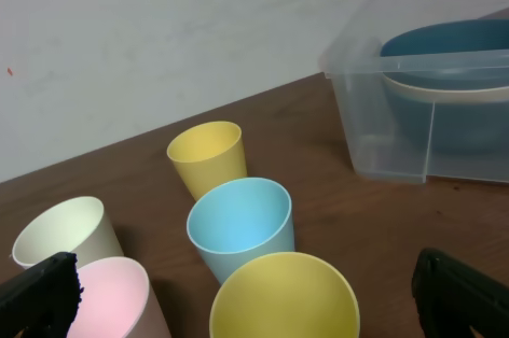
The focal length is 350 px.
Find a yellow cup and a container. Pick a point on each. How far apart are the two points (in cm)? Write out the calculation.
Yellow cup: at (285, 298), depth ≈ 21.4 cm
Container: at (450, 58), depth ≈ 25.7 cm
Offset across the image ≈ 20.4 cm
Depth offset = 25.7 − 21.4 = 4.3 cm
Total distance = √(offset across the image² + depth offset²) = √(20.4² + 4.3²) = 20.8 cm
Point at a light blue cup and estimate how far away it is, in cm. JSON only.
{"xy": [239, 225], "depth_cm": 29.6}
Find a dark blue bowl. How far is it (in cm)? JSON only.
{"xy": [471, 127], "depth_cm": 28.7}
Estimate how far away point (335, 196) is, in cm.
35.9
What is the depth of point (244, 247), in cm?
30.3
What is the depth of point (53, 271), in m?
0.08
